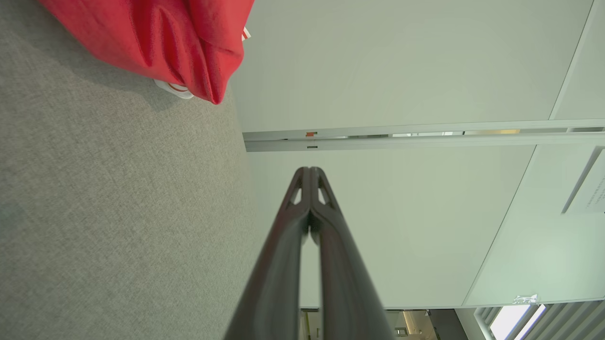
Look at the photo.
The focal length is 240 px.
Query: Depth estimate for the surface at (356, 224), please. Reply in plain English.
Result: Along the camera's viewing axis, the surface at (356, 224) is 0.936 m out.
Query: Report the depth value at the surface at (92, 320). Reply in plain English.
Result: The z-distance from the camera to the surface at (92, 320) is 0.146 m.
Query: distance from the surface at (356, 224) to the surface at (425, 83)? Reply in plain English.
Result: The estimated distance from the surface at (425, 83) to the surface at (356, 224) is 0.562 m.
Query: I need the depth offset of the surface at (417, 279) relative to the surface at (425, 83), please. Reply in plain English.
Result: How much farther the surface at (417, 279) is than the surface at (425, 83) from the camera: 0.418 m.
Query: I'd like to know which is nearer the camera: the surface at (329, 35) or the surface at (115, 46). Reply in plain English.
Result: Looking at the surface at (329, 35) and the surface at (115, 46), what sits nearer the lens is the surface at (115, 46).
Query: The surface at (350, 37) — depth? Reply in plain English.
Result: From the viewpoint of this photo, the surface at (350, 37) is 0.602 m away.
